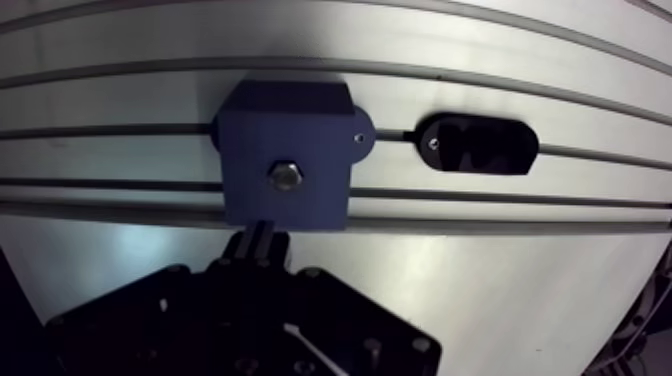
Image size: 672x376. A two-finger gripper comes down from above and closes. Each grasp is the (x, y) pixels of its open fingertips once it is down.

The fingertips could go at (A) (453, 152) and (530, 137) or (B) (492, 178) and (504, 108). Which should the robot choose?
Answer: B

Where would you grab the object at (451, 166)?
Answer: [[478, 177], [484, 107]]

